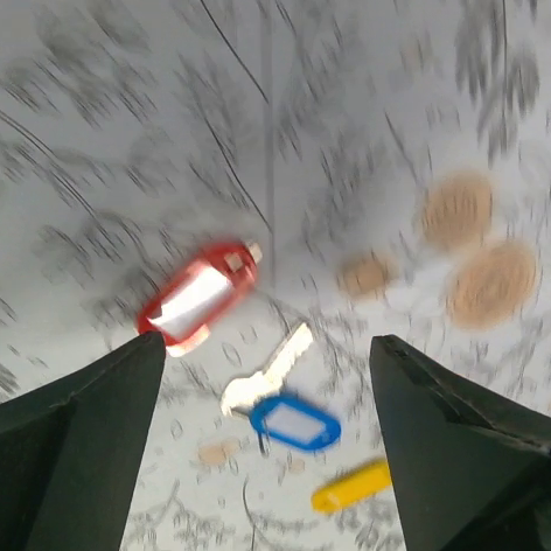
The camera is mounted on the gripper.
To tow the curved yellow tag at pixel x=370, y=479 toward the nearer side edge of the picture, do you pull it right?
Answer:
yes
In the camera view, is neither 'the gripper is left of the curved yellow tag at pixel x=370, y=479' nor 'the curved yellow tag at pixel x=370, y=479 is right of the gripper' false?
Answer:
yes
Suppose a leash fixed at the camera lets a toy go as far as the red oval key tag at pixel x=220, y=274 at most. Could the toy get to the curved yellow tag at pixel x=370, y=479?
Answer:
no
